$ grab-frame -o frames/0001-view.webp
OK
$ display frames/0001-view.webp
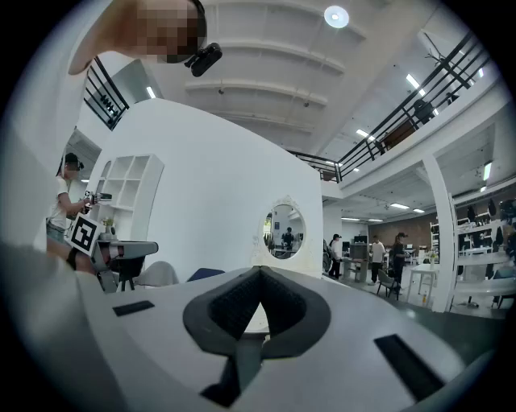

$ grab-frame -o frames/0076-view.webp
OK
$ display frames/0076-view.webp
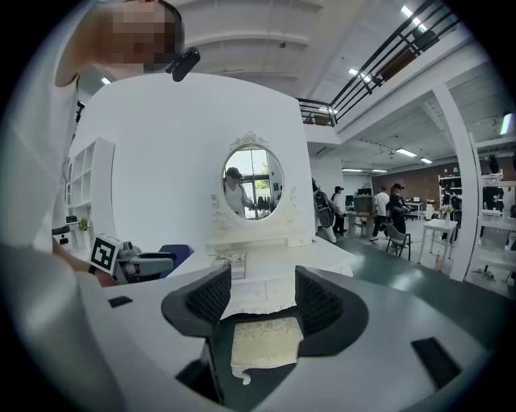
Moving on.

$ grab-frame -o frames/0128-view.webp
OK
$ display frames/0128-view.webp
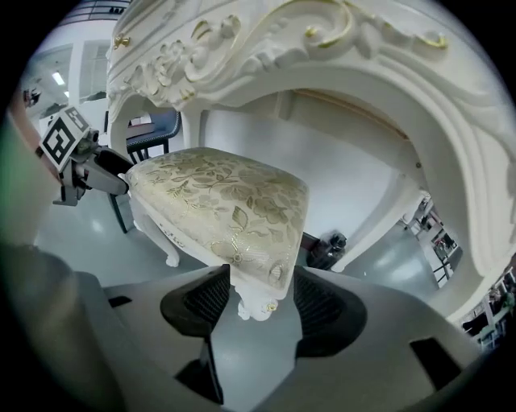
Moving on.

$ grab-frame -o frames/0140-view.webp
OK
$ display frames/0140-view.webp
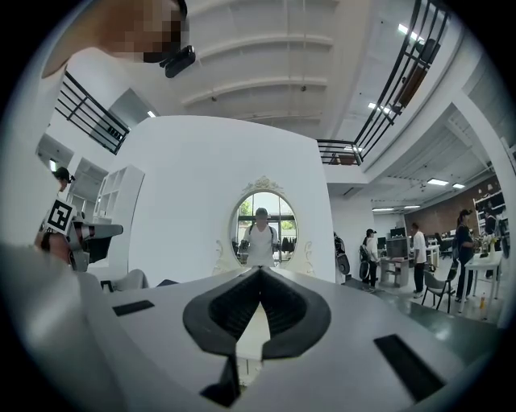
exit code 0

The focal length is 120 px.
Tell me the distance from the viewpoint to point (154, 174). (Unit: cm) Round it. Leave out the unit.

113

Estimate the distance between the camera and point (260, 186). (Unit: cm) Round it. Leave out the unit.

85

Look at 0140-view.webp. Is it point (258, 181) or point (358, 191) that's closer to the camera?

point (258, 181)

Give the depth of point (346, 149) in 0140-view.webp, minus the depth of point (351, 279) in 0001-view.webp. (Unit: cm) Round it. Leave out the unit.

-54

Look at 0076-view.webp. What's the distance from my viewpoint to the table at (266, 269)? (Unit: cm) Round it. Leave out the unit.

55

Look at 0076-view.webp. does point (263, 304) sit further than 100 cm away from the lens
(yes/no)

No.

